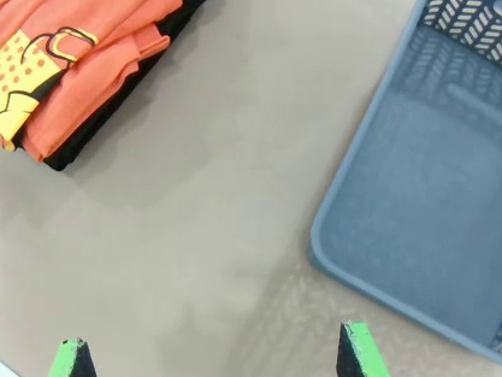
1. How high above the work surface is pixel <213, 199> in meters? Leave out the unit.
0.000
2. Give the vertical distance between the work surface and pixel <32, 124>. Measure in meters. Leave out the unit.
0.076
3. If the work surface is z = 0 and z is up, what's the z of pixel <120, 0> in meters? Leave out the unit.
0.082
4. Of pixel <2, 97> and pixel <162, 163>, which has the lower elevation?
pixel <162, 163>
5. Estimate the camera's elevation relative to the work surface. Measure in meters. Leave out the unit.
0.377
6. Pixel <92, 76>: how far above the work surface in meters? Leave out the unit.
0.081
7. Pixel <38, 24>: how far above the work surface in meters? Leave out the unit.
0.093
